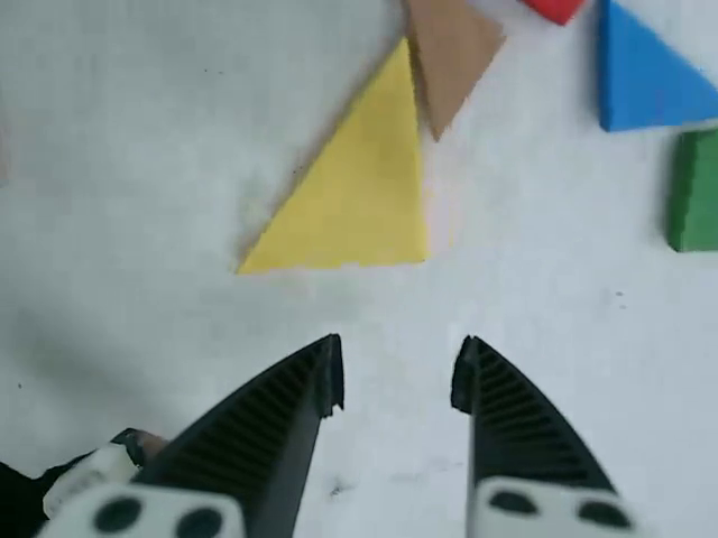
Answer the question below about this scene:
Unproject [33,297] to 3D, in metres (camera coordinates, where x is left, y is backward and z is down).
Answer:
(0.136, -0.218, 0.015)

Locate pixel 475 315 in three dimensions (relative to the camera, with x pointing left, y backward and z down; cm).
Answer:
(-4.8, -20.1, 2.1)

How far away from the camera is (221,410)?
0.099 meters

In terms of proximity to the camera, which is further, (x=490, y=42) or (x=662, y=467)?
(x=662, y=467)

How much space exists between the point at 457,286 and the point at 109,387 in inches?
6.66

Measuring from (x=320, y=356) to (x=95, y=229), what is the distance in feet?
0.419

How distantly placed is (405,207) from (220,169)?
2.64 inches

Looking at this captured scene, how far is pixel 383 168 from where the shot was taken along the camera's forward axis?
0.559 ft

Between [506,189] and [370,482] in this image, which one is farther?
[370,482]

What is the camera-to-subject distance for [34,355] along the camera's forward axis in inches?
9.29

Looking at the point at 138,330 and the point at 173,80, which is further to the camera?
the point at 138,330

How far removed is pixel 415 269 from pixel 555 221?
0.052 metres

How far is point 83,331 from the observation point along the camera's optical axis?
0.742 ft

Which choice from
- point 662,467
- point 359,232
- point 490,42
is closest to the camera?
point 490,42

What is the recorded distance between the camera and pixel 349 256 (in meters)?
0.190

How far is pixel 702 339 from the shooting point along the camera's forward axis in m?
0.197

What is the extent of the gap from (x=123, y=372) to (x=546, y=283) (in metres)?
0.189

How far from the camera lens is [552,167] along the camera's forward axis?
0.551 ft

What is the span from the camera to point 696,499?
9.44 inches

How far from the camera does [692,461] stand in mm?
228

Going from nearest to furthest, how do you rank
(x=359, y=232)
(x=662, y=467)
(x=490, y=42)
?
1. (x=490, y=42)
2. (x=359, y=232)
3. (x=662, y=467)

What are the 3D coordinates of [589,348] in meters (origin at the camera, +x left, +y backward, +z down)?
(-0.094, -0.204, 0.035)

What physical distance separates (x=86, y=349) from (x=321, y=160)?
5.70 inches
